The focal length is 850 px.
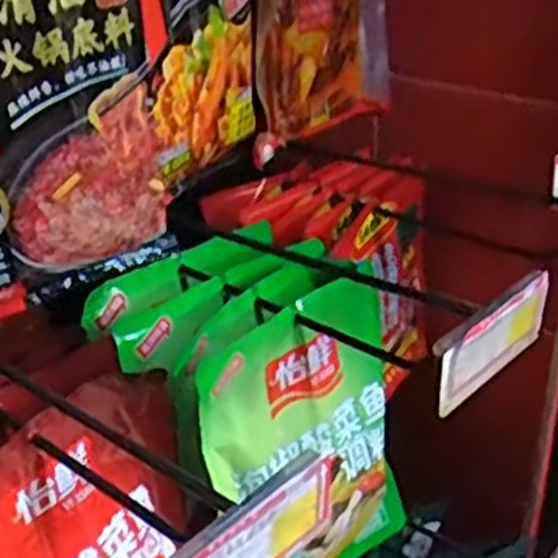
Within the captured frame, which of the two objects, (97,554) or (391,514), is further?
(391,514)

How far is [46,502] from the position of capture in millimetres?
457

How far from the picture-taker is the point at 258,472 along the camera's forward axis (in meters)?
0.563

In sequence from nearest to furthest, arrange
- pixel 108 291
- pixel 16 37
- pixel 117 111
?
pixel 16 37 → pixel 117 111 → pixel 108 291

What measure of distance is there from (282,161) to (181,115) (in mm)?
175

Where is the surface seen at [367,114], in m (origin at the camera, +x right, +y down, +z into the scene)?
(0.077, -0.145, 0.761)

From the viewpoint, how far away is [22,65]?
41.1 centimetres

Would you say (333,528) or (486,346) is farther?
(333,528)

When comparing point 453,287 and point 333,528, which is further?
point 453,287

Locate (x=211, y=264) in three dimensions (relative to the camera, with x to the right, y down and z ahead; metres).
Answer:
(-0.048, -0.011, 0.609)

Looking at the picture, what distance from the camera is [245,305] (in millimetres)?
573

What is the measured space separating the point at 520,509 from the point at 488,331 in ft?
1.563

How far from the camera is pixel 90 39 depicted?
0.429 meters

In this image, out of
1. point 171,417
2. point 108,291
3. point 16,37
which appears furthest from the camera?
point 108,291

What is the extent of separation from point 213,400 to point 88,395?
0.078 meters

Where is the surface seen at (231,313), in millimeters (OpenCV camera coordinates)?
(-32, 23, 569)

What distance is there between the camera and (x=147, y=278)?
2.020 feet

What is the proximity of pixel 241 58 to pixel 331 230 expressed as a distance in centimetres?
17.0

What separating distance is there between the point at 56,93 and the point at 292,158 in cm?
30.3

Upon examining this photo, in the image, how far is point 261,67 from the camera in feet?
2.024

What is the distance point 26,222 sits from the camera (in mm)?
438

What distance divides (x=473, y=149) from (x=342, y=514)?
0.410 m

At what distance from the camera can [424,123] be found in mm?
881
